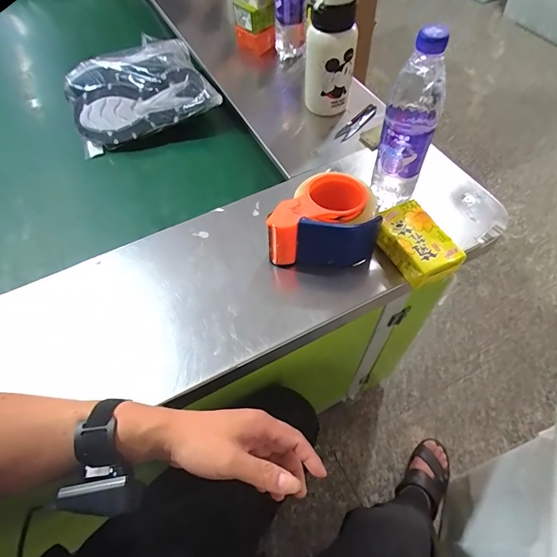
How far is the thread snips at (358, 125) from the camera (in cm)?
65.8
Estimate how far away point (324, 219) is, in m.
0.460
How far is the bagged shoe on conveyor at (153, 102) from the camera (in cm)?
67.4
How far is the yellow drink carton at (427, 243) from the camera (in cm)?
48.1
